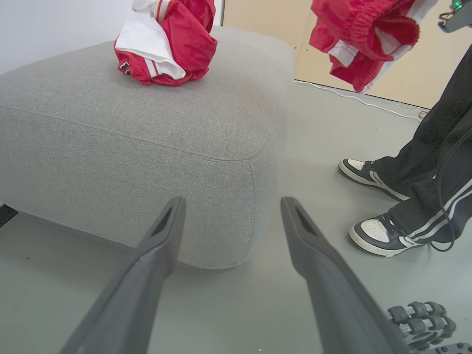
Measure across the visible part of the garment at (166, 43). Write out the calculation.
True size ≈ 15.3 cm
Opposite edges: (114, 43), (216, 43)
Size in pixels = 216 − 114 = 102 px
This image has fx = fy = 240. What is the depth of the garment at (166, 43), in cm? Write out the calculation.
Distance from the camera = focal length × true size ÷ size in pixels = 240 × 15.3 ÷ 102 = 36.0 cm
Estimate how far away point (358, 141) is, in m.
1.157
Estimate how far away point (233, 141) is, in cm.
33.6
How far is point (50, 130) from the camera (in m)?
0.336
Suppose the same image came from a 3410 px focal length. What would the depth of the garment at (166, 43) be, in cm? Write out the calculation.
Distance from the camera = focal length × true size ÷ size in pixels = 3410 × 15.3 ÷ 102 = 511.5 cm
